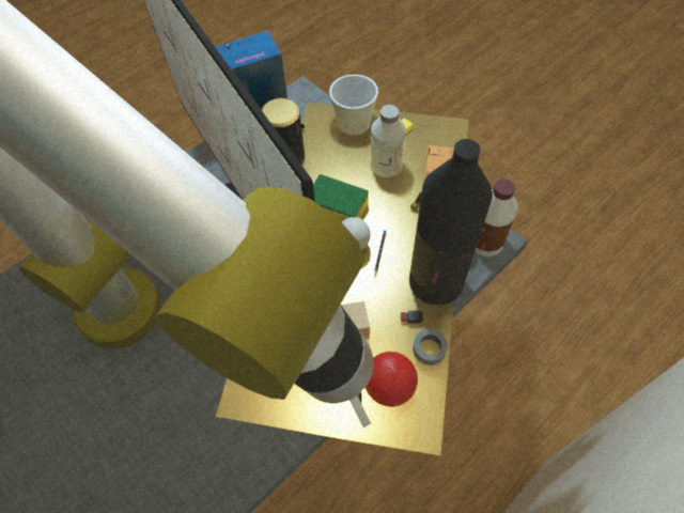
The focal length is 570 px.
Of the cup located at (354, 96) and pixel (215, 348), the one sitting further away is the cup located at (354, 96).
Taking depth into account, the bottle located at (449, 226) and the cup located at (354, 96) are four hundred seventy-six millimetres apart.
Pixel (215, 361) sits three hundred seventy-seven millimetres from the camera.
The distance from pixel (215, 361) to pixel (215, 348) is thirty-three millimetres.
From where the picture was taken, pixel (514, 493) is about one thousand four hundred sixty-one millimetres away.
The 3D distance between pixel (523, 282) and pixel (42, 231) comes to one thousand four hundred sixty millimetres.
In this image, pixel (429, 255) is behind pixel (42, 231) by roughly one hundred thirty-five millimetres.
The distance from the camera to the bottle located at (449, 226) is seven hundred three millimetres.
